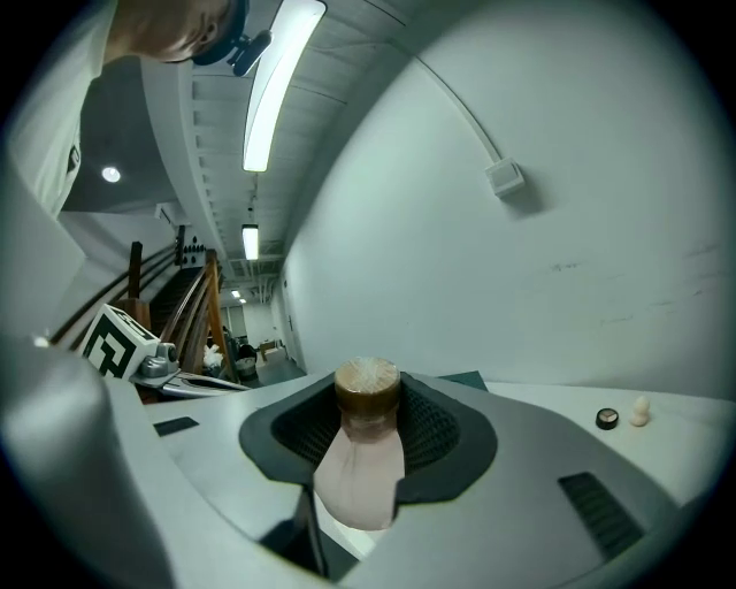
what is distance of the spot at (447, 352) to the camera
A. 7.7 centimetres
B. 60.4 centimetres
C. 15.3 centimetres
D. 30.4 centimetres
Answer: B
Depth to the spot at (299, 224), please.
A. 63.3 centimetres
B. 35.3 centimetres
C. 204.4 centimetres
D. 113.8 centimetres
Answer: C
Which one is less deep in the scene, the spot at (396, 337) or the spot at (484, 230)?
A. the spot at (396, 337)
B. the spot at (484, 230)
Answer: B
distance from camera to the spot at (231, 310)?
A. 181.2 centimetres
B. 397.1 centimetres
C. 588.0 centimetres
D. 268.2 centimetres
Answer: B
